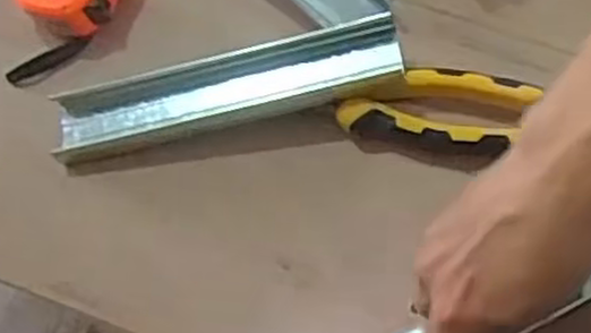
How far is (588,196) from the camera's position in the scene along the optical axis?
371 mm

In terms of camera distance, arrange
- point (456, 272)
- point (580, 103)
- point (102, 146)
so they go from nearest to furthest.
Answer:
point (580, 103), point (456, 272), point (102, 146)

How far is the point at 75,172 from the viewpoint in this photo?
597mm

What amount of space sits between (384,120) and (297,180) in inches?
2.84

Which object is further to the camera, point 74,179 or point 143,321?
point 74,179

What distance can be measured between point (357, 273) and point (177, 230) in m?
0.122

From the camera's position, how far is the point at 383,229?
54.6cm

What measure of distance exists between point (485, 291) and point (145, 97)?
11.79 inches

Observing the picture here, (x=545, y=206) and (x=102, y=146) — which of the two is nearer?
(x=545, y=206)

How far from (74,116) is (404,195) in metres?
0.235

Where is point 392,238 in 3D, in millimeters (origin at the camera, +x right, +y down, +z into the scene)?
(62, 46, 540)

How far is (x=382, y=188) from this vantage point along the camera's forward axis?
56.0cm

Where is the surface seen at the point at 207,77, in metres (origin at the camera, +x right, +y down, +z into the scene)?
(-0.059, -0.060, 0.596)

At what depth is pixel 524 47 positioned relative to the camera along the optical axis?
1.957 feet

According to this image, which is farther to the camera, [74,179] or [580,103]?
[74,179]

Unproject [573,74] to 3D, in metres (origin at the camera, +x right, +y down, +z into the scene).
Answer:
(0.123, -0.041, 0.370)

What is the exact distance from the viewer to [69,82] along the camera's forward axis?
24.29 inches

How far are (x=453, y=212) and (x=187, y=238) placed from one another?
0.207 meters

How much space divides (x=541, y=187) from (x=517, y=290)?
5.1 cm

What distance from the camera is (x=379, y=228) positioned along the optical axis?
0.547m

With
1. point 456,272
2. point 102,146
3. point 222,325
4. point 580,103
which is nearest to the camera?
point 580,103

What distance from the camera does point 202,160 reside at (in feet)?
1.947

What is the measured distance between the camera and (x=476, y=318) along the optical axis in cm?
40.4
